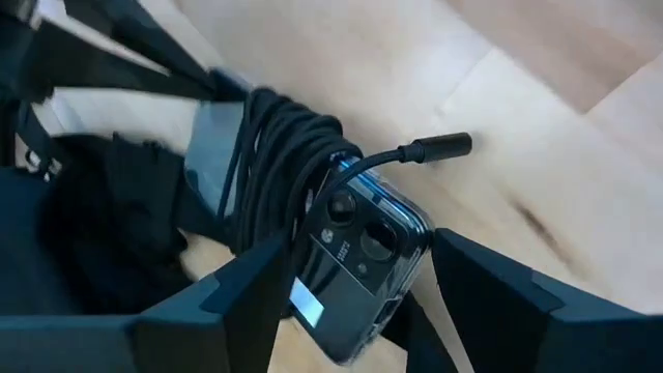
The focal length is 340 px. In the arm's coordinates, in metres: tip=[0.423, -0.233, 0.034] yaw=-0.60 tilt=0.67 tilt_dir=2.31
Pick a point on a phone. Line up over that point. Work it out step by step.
Phone: pixel (362, 254)
Where the gripper would land: (372, 240)
Error right in the picture ≈ -0.003 m
Error up in the picture ≈ -0.006 m
Picture right, in the arm's axes = (cos(yaw), sin(yaw)) = (cos(-0.60), sin(-0.60)) = (0.825, -0.565)
Picture up, in the arm's axes = (-sin(yaw), cos(yaw)) = (0.565, 0.825)
Move = error right × picture right + error up × picture up = -0.003 × (0.825, -0.565) + (-0.006) × (0.565, 0.825) = (-0.006, -0.003) m
New position = tip + move = (0.423, -0.233) + (-0.006, -0.003) = (0.417, -0.236) m
Distance to move = √((-0.006)² + (-0.003)²) = 0.007 m
Already lined up (within 0.02 m)? 0.007 < 0.02, so yes
